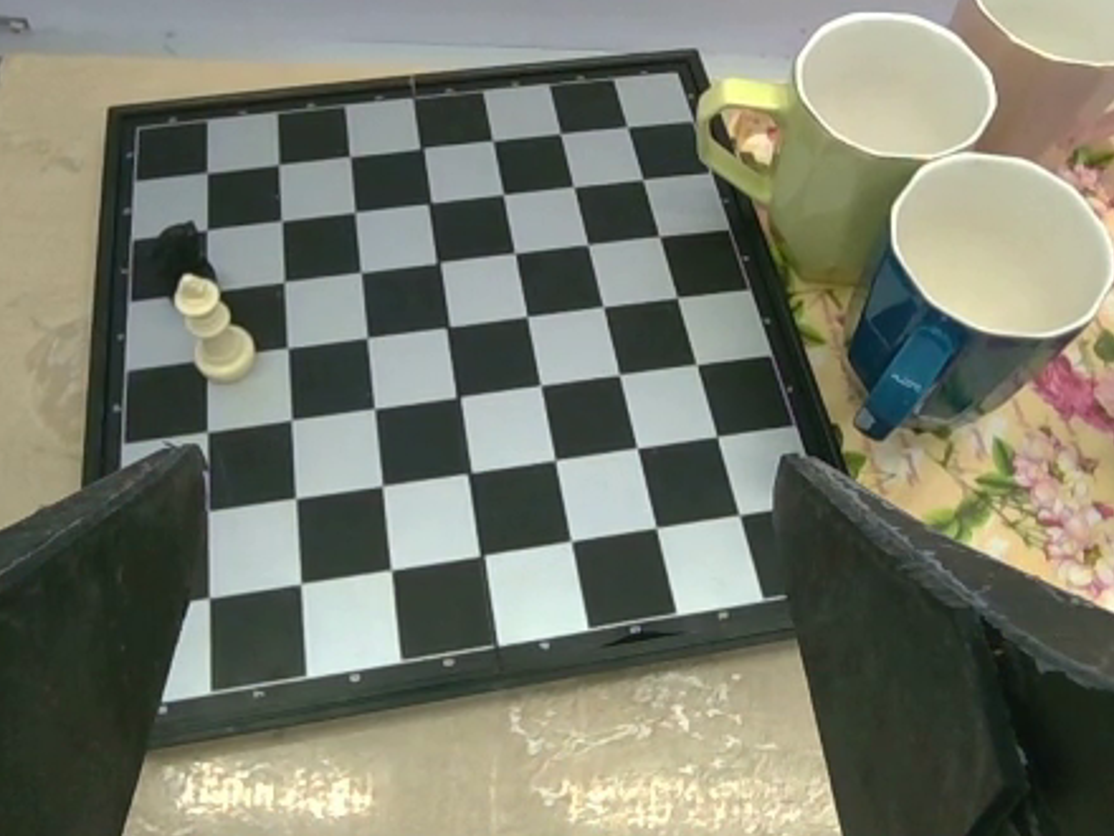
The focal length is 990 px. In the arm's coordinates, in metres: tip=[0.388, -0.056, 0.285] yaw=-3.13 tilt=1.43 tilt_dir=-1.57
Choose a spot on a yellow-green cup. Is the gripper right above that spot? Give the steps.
Yellow-green cup: pixel (884, 92)
Going straight down, the gripper lands at: (503, 771)
Gap right in the image ≈ 0.167 m
Gap up in the image ≈ 0.261 m
Image right, in the arm's axes = (cos(yaw), sin(yaw)) = (cos(-3.13), sin(-3.13)) = (-1.000, -0.012)
Image up, in the arm's axes = (-sin(yaw), cos(yaw)) = (0.012, -1.000)
Move = gap right · image right + gap up · image up = 0.167 · (-1.000, -0.012) + 0.261 · (0.012, -1.000) = (-0.164, -0.263) m
New position = tip + move = (0.388, -0.056) + (-0.164, -0.263) = (0.224, -0.319) m
Length of the move = √((-0.164)² + (-0.263)²) = 0.310 m
Lined up (within 0.02 m)? 0.310 ≥ 0.02, so no
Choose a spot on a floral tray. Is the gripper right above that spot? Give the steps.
Floral tray: pixel (1036, 482)
Going straight down, the gripper lands at: (503, 771)
Gap right in the image ≈ 0.236 m
Gap up in the image ≈ 0.115 m
Image right, in the arm's axes = (cos(yaw), sin(yaw)) = (cos(-3.13), sin(-3.13)) = (-1.000, -0.012)
Image up, in the arm's axes = (-sin(yaw), cos(yaw)) = (0.012, -1.000)
Move = gap right · image right + gap up · image up = 0.236 · (-1.000, -0.012) + 0.115 · (0.012, -1.000) = (-0.235, -0.118) m
New position = tip + move = (0.388, -0.056) + (-0.235, -0.118) = (0.153, -0.174) m
Length of the move = √((-0.235)² + (-0.118)²) = 0.263 m
Lined up (within 0.02 m)? 0.263 ≥ 0.02, so no
